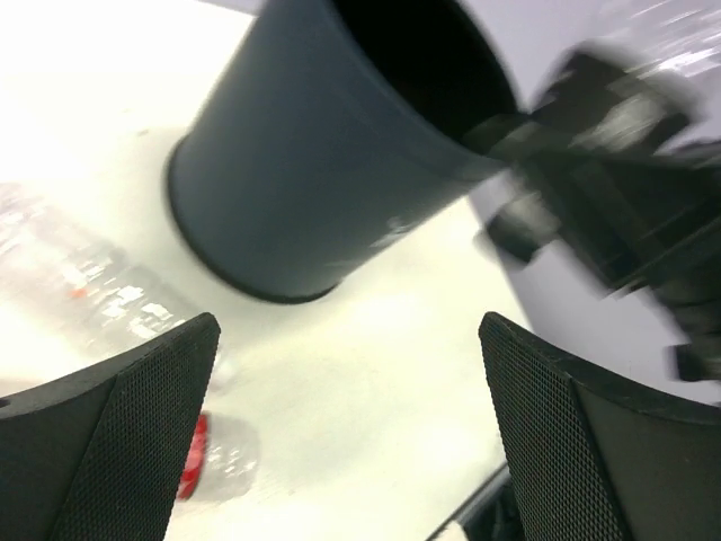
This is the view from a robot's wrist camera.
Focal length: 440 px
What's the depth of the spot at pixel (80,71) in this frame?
0.42 metres

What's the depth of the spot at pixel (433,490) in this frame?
0.49 metres

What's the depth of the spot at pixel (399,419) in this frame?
0.50 metres

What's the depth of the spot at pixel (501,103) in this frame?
0.40 metres

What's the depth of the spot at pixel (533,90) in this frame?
0.74 metres

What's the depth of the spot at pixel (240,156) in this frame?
0.33 metres

